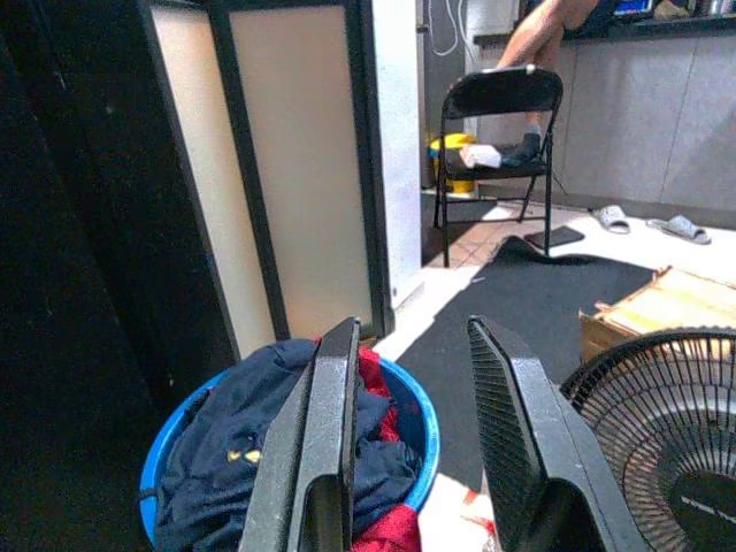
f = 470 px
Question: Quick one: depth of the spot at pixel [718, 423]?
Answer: 420 mm

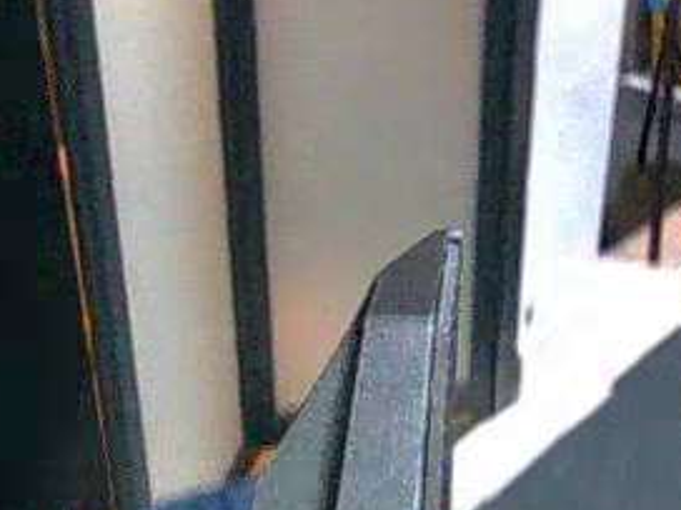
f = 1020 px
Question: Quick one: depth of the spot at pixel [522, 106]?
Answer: 1215 mm

